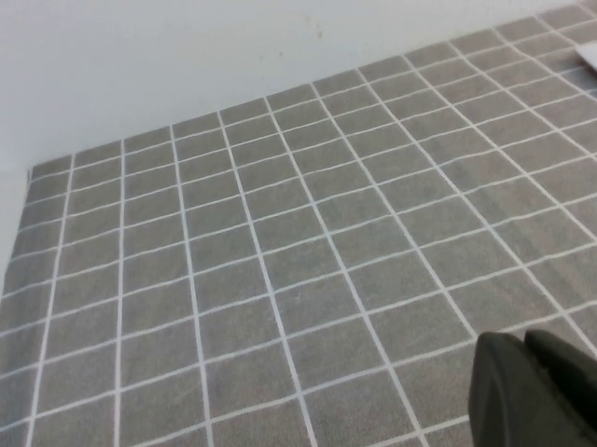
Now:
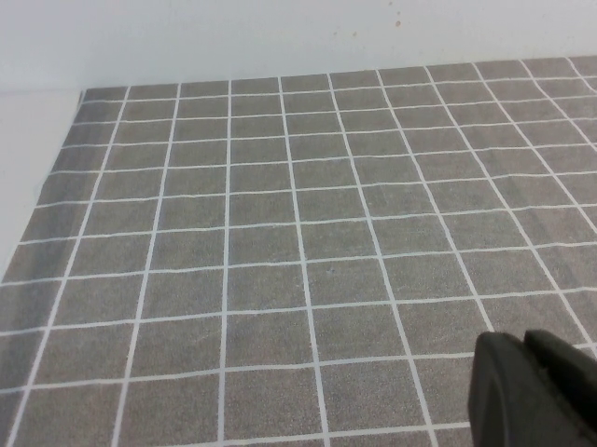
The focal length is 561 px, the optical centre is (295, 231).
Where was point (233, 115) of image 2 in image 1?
[180, 160]
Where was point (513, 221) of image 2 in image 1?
[466, 204]
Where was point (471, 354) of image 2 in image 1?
[447, 348]
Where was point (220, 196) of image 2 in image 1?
[180, 244]
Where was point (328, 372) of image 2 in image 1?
[313, 400]
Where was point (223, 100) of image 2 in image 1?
[167, 146]
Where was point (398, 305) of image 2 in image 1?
[370, 316]
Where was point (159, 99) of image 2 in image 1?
[105, 160]
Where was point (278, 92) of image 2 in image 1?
[220, 127]
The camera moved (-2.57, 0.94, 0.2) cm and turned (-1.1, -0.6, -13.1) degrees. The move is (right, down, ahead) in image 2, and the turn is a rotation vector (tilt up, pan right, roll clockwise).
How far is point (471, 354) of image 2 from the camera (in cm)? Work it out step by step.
In image 1: (447, 348)
Lens distortion: small
Corrected for the turn = (447, 348) rotated by (1.1, 0.6, 13.1) degrees = (423, 369)
Disparity in x = 423 − 471 = -48 px
Pixels from centre = 423 − 295 = 128 px
Depth = (focal length × move right − pixels from centre × move ahead) ÷ disparity = (561 × (-2.57) − 128 × 0.2) ÷ (-48) = (-1441.77 − 25.6) ÷ (-48) = -1467.37 ÷ (-48) = 30.6 cm
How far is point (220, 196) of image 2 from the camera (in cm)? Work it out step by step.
In image 1: (180, 244)
Lens distortion: small
Corrected for the turn = (180, 244) rotated by (1.1, 0.6, 13.1) degrees = (187, 208)
Disparity in x = 187 − 220 = -33 px
Pixels from centre = 187 − 295 = -108 px
Depth = (focal length × move right − pixels from centre × move ahead) ÷ disparity = (561 × (-2.57) − (-108) × 0.2) ÷ (-33) = (-1441.77 − (-21.6)) ÷ (-33) = -1420.17 ÷ (-33) = 43.0 cm
